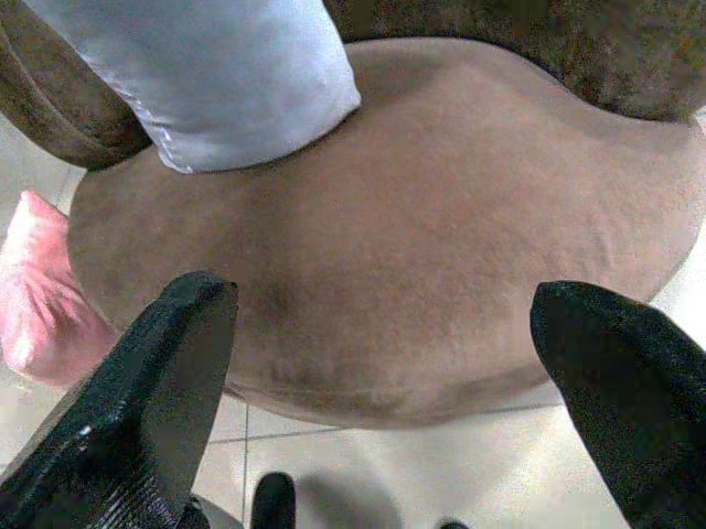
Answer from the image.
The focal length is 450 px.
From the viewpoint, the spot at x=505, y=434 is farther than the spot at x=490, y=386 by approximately 284 mm.
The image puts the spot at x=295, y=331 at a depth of 406 mm.
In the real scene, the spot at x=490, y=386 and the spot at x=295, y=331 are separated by 186 mm, point to point.
